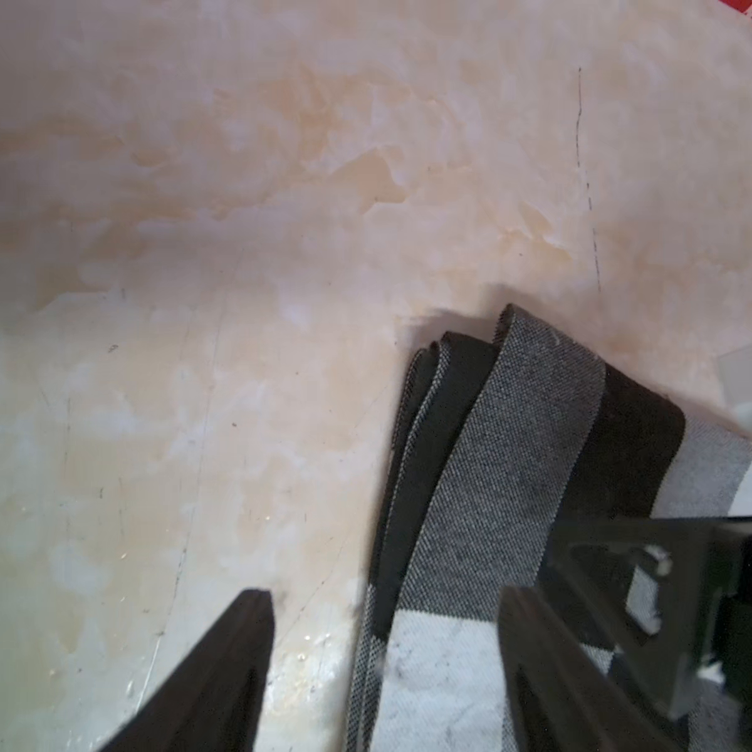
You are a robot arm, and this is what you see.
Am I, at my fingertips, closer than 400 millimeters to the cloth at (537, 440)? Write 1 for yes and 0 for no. 1
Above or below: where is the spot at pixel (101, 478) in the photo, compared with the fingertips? above
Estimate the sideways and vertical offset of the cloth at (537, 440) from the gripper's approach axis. right: 89 millimeters, down: 52 millimeters
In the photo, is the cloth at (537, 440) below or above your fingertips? above
